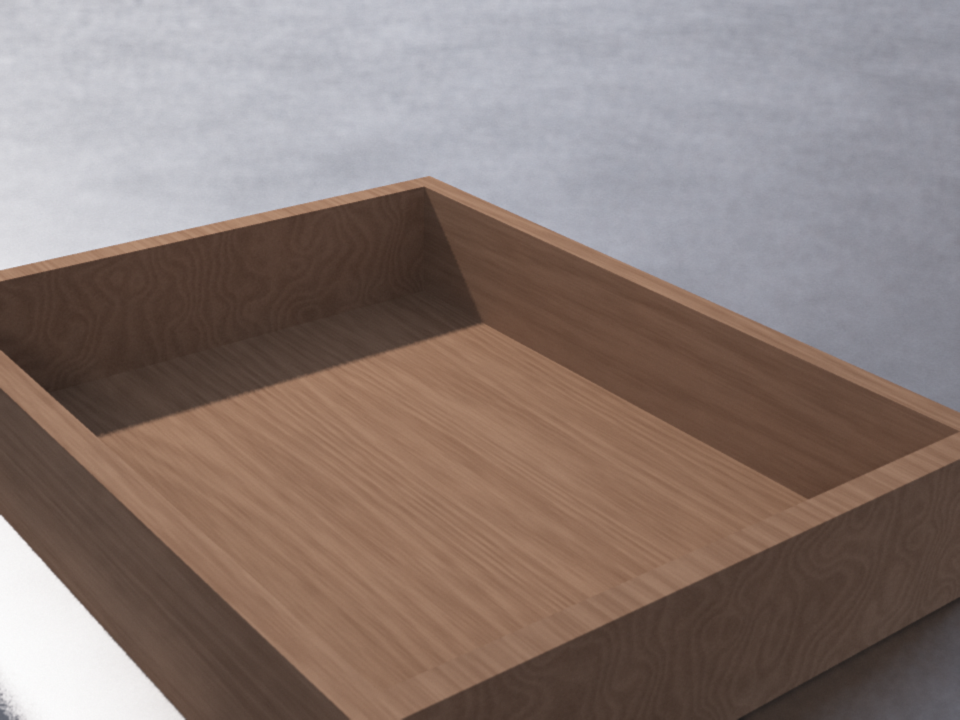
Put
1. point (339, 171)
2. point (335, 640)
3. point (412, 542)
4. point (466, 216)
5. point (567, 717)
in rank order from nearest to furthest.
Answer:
point (567, 717) → point (335, 640) → point (412, 542) → point (466, 216) → point (339, 171)

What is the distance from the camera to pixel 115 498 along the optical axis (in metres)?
0.26

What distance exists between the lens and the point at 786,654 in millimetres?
268

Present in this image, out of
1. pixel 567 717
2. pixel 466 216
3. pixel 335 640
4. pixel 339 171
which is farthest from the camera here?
pixel 339 171

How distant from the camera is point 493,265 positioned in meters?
0.40

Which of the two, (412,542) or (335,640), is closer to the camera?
(335,640)

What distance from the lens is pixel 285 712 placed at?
0.744ft

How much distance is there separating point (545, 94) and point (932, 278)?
0.23 m

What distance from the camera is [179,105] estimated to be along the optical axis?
614 millimetres

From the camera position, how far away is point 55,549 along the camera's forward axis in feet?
0.98

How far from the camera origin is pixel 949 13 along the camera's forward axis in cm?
80.8

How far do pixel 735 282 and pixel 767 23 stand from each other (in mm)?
365

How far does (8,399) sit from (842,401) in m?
0.17

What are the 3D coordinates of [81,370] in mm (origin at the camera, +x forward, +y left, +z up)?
(372, 100, -3)

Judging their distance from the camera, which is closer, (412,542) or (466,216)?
(412,542)

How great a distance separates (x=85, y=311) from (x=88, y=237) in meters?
0.12

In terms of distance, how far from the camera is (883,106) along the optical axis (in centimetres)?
63.6

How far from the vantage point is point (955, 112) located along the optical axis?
63.0 cm

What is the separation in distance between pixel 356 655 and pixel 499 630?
28 mm

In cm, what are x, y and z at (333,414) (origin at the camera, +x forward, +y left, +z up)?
(36.1, 3.6, -1.3)

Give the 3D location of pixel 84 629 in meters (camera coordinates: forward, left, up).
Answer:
(0.286, 0.076, -0.052)

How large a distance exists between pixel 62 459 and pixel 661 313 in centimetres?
14.5
